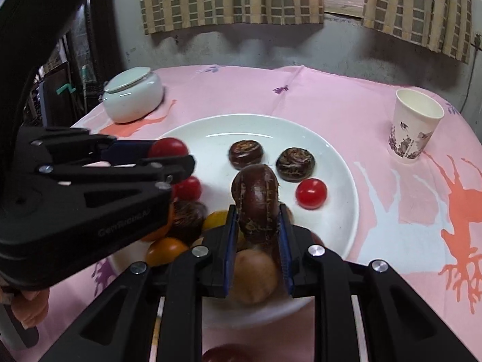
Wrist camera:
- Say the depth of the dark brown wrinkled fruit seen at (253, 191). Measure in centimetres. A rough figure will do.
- Roughly 11 cm from the viewpoint.
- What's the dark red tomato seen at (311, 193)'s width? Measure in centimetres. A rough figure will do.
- Close to 3 cm.
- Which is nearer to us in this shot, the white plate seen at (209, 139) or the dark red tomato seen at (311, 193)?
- Looks like the dark red tomato.
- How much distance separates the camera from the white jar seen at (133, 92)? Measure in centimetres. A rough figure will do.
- Depth: 33 cm.
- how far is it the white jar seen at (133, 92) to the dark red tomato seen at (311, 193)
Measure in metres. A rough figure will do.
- Just about 0.36 m.
